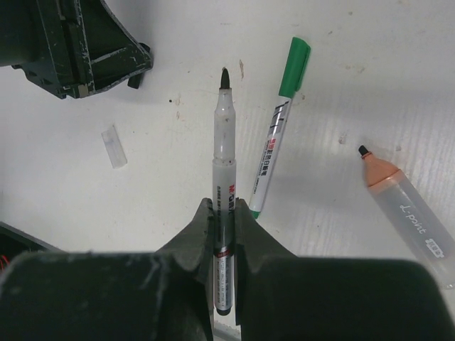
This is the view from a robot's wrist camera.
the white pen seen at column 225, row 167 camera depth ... 110 millimetres.
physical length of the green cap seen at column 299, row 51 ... 40 millimetres.
